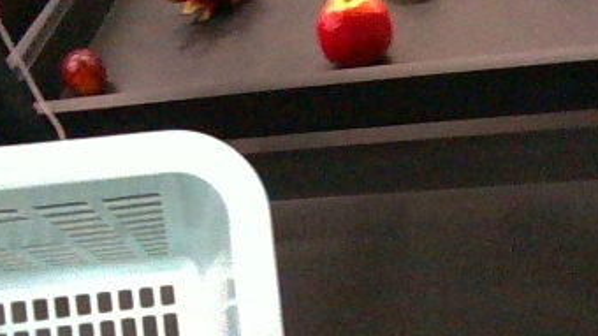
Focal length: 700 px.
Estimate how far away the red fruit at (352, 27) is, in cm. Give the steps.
Physical span ~ 9.0 cm
Opposite edges: (317, 27), (391, 27)
Span in the image = 391 - 317 = 74 px
Depth = focal length * physical span / span in the image = 700 * 9.0 / 74 = 85.1 cm
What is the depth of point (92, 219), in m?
0.332
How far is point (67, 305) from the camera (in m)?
0.458
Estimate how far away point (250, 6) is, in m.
1.047
